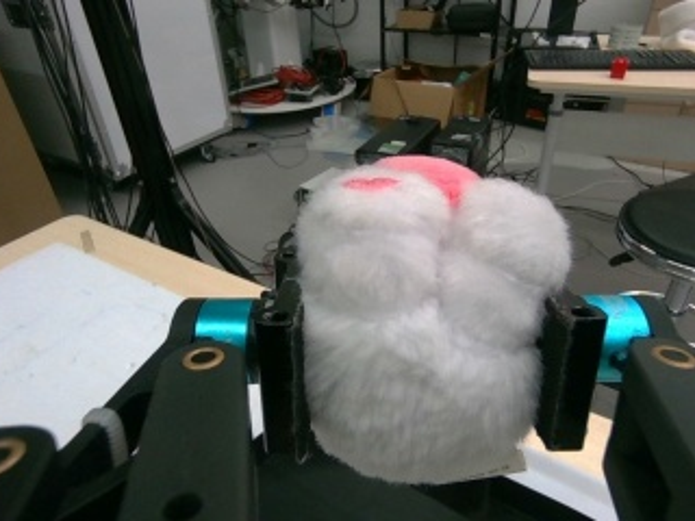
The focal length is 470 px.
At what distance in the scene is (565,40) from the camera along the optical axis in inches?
54.96

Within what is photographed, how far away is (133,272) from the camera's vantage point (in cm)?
59.0

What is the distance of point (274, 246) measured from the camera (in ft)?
5.95

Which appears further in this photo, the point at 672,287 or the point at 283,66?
the point at 283,66

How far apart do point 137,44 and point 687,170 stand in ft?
6.89

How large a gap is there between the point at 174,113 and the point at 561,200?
1.81 metres

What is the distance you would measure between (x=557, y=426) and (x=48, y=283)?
0.60m

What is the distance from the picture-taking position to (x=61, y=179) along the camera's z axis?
7.622 ft

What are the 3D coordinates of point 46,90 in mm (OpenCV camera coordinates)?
(-1282, -728, 2028)

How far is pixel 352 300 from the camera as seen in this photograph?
0.08 metres

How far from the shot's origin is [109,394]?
411 mm

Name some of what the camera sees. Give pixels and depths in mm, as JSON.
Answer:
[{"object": "fluffy white plush toy", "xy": [424, 320], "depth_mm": 79}]

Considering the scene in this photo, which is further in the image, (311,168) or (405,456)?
(311,168)

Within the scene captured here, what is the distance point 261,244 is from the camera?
1.84 m

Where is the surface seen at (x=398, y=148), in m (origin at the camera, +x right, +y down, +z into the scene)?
(0.173, -0.376, 1.584)

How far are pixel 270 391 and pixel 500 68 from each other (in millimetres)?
2915

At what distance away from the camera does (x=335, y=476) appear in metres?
0.33

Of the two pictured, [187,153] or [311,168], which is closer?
[311,168]
